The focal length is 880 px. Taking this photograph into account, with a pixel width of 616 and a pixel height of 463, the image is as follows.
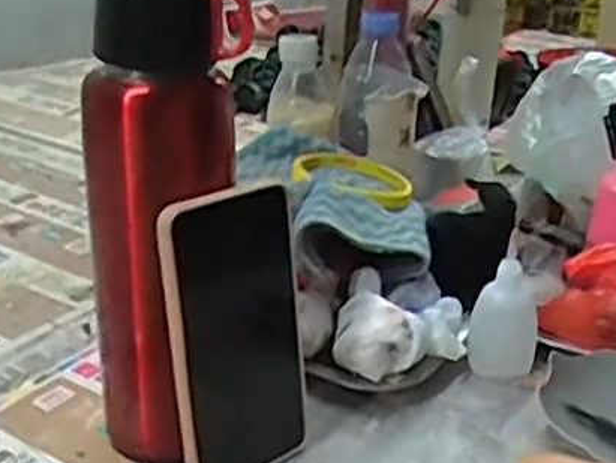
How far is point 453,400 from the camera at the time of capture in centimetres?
56.5

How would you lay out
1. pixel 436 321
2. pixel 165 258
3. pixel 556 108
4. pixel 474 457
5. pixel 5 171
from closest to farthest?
1. pixel 165 258
2. pixel 474 457
3. pixel 436 321
4. pixel 556 108
5. pixel 5 171

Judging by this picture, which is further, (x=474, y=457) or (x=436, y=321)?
(x=436, y=321)

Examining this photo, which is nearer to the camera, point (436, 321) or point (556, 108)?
point (436, 321)

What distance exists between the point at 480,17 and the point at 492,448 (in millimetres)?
608

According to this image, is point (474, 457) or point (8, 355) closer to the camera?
point (474, 457)

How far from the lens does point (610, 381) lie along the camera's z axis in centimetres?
54.7

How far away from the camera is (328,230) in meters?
0.561

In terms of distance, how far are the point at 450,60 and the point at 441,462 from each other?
25.21 inches

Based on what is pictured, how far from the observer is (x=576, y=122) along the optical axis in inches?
25.82

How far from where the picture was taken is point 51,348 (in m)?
0.623

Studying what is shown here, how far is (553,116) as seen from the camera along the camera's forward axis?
0.676 m

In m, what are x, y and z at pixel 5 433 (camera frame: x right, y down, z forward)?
(-0.176, 0.118, 0.531)

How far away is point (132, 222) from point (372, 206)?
21.3 cm

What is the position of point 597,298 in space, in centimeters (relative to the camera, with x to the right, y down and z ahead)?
(19.4, 4.5, 57.8)

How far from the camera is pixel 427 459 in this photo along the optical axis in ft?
1.660

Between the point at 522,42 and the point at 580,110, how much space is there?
116.0 centimetres

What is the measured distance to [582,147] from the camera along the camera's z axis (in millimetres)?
644

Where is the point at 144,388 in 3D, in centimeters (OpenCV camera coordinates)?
(-9.0, 8.7, 49.4)

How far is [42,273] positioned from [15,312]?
67mm

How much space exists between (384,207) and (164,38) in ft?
0.856

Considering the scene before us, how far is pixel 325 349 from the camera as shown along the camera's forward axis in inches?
22.26

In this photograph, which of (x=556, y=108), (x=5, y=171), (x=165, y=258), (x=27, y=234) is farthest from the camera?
(x=5, y=171)
